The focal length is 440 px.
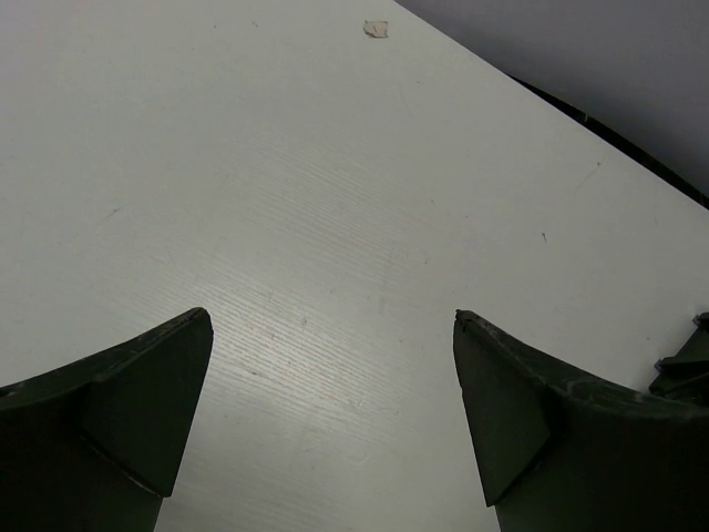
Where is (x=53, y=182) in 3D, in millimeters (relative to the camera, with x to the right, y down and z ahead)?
(-199, -60, 293)

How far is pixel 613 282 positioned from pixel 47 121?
0.52m

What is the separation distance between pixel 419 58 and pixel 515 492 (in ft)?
1.45

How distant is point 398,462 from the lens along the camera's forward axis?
315mm

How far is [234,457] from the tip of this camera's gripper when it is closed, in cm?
18.1

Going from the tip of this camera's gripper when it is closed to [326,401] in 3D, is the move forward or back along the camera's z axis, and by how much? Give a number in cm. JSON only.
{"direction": "forward", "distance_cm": 16.2}

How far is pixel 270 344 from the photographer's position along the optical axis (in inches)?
12.21

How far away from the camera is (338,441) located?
0.31 metres

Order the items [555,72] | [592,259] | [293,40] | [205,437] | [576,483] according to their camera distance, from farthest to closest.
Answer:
1. [555,72]
2. [592,259]
3. [293,40]
4. [205,437]
5. [576,483]

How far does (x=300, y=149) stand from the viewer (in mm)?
366

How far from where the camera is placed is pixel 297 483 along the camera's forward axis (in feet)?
0.95

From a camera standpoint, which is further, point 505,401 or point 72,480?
point 505,401

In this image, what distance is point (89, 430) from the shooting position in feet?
0.26

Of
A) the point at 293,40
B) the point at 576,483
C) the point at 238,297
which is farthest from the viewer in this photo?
the point at 293,40

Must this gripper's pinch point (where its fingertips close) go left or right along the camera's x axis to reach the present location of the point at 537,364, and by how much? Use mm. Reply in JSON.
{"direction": "right", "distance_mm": 47}

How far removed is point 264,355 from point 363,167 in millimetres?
182

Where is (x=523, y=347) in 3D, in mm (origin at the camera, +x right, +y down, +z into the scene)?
(43, 19, 106)

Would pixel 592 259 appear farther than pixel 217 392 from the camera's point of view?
Yes

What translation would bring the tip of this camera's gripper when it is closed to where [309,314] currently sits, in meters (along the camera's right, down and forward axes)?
(-0.022, 0.016, 0.177)

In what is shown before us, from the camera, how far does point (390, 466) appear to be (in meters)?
0.31

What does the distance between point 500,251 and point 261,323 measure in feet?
0.76

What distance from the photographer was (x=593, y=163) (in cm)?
48.7

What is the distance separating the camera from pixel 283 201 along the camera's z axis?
34.6cm

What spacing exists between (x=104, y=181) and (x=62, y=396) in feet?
0.90

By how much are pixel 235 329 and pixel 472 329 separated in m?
0.21

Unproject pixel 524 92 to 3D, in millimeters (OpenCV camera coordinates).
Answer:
(199, -198, 482)

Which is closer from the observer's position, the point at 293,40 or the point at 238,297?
the point at 238,297
